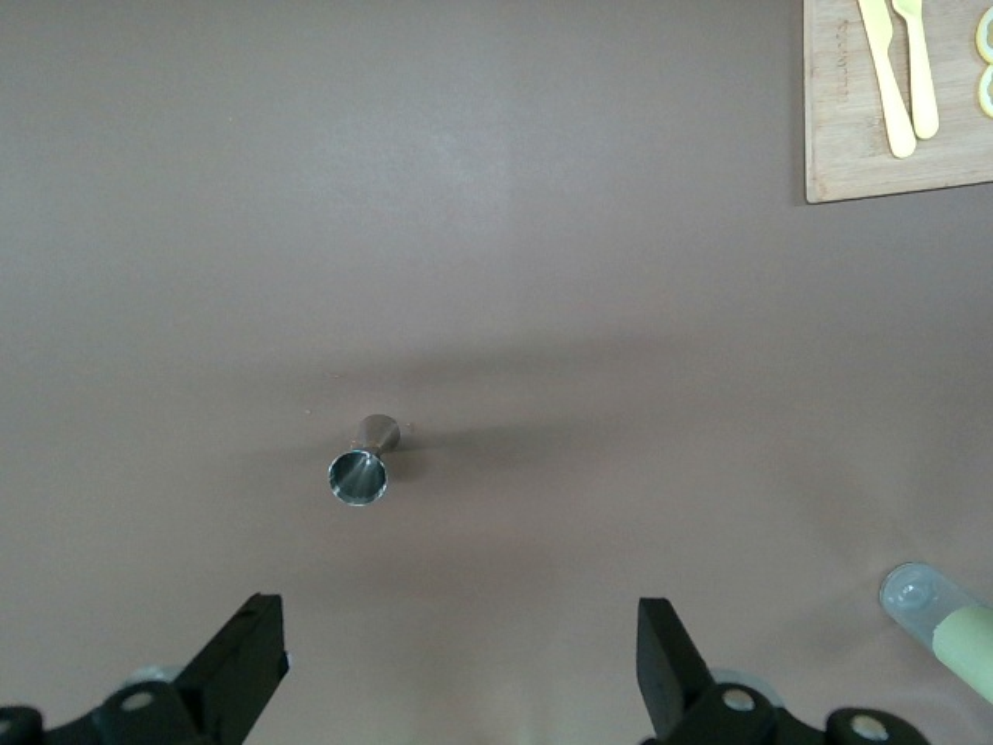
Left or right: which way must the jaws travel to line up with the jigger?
left
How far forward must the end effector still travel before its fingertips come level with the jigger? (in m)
0.338
